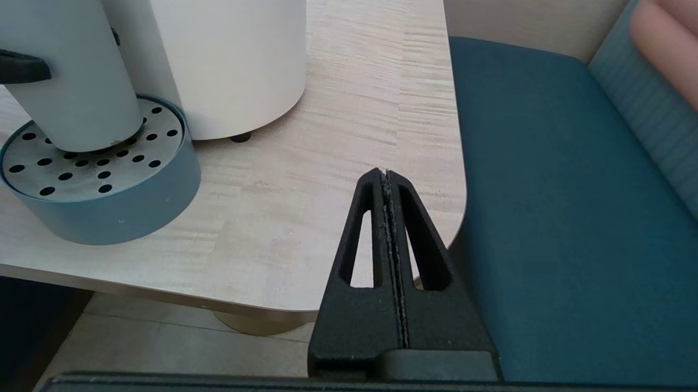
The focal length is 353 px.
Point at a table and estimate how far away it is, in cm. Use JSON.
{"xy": [349, 126], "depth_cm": 35.6}
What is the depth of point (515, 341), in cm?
52.4
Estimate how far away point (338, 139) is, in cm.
34.2
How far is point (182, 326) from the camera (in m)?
0.966
